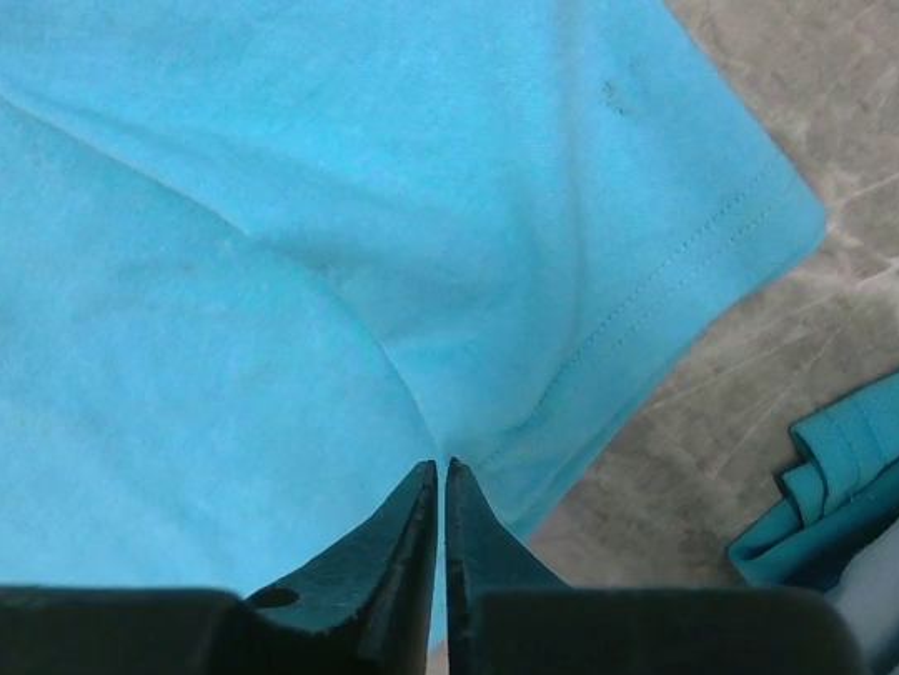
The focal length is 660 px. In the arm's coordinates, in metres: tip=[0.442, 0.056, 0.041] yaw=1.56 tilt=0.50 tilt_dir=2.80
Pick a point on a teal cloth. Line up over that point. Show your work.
Teal cloth: at (260, 257)
Where the gripper would land: (431, 440)
Error right in the image: about -0.037 m
Error up in the image: about 0.047 m
Image right, in the arm's axes = (cos(yaw), sin(yaw)) = (cos(1.56), sin(1.56)) = (0.011, 1.000)
Image up, in the arm's axes = (-sin(yaw), cos(yaw)) = (-1.000, 0.011)
Move = error right * image right + error up * image up = -0.037 * (0.011, 1.000) + 0.047 * (-1.000, 0.011) = (-0.047, -0.036) m
New position = tip + move = (0.442, 0.056) + (-0.047, -0.036) = (0.395, 0.020) m
Length of the move = sqrt((-0.047)^2 + (-0.036)^2) = 0.059 m
Lined up before moving (within 0.02 m)? 0.059 >= 0.02, so no
